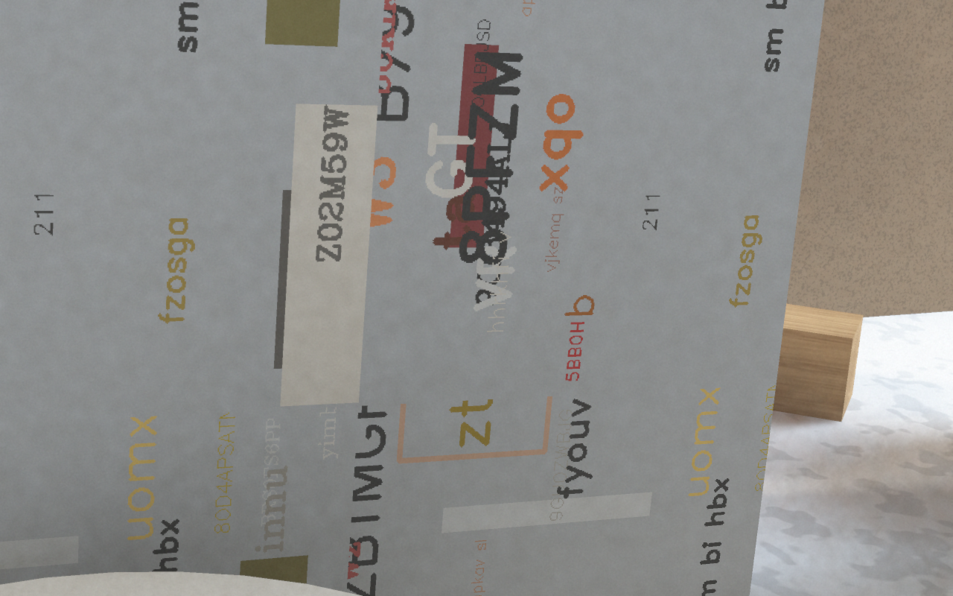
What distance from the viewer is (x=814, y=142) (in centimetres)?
45.5

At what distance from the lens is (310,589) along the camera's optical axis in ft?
0.701

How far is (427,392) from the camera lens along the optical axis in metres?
0.240

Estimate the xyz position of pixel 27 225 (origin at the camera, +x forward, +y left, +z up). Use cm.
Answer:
(21.3, 5.6, 0.9)

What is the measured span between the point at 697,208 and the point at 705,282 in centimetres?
1.2

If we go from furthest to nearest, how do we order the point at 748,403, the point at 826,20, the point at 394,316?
the point at 826,20
the point at 748,403
the point at 394,316

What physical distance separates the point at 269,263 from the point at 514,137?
0.126ft

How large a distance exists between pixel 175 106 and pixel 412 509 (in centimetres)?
6.8

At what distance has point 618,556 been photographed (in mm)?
260

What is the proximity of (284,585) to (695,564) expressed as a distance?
0.078 meters

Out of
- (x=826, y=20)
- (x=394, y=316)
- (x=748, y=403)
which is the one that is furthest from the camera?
(x=826, y=20)

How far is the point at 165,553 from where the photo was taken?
0.758 ft

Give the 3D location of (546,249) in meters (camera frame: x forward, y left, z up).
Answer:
(0.241, -0.010, 0.007)

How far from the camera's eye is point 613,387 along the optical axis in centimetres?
25.2

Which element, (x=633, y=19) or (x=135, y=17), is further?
(x=633, y=19)

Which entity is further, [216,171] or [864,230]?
[864,230]

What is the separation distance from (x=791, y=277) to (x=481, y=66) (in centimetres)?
24.9

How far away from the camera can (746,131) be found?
24.9 cm

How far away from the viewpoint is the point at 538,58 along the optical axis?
0.766 ft

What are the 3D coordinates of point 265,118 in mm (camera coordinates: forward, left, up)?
(221, 27, 23)

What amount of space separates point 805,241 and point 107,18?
28.7cm

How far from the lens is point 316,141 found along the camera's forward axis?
224 millimetres

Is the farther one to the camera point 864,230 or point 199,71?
point 864,230
